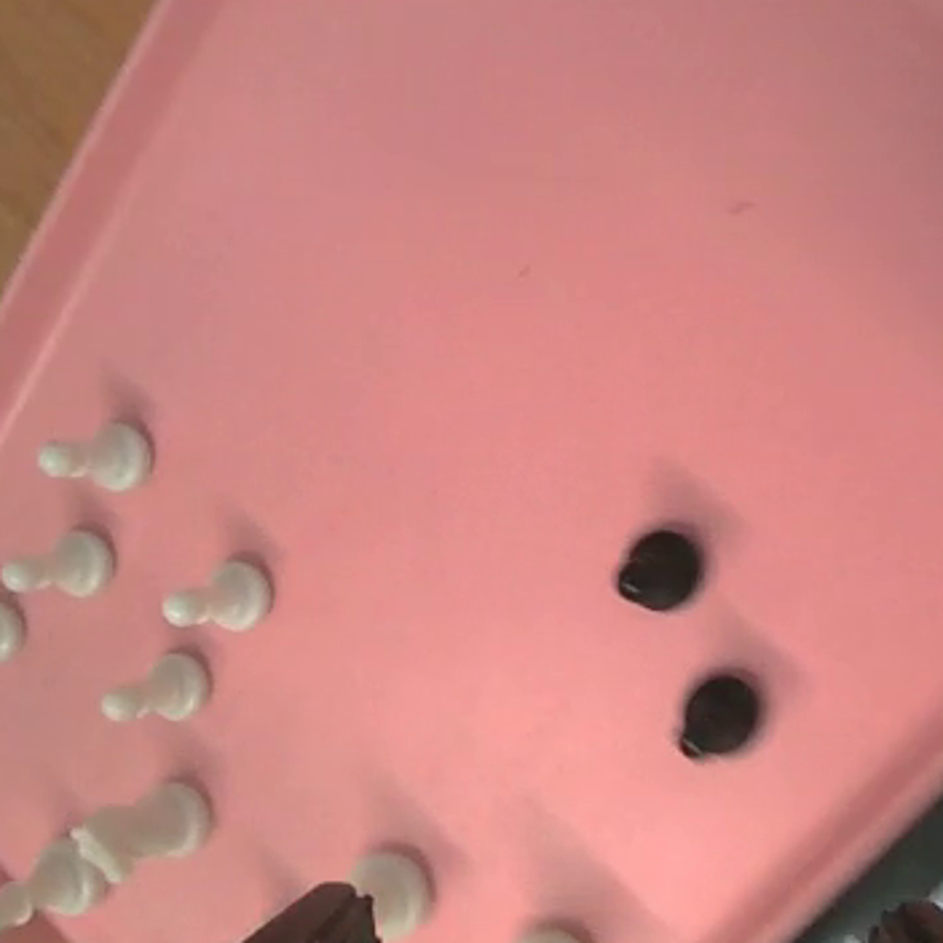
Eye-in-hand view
[INFO] est. distance the pink tray at (478, 261) to the black pawn at (721, 708): 10 cm
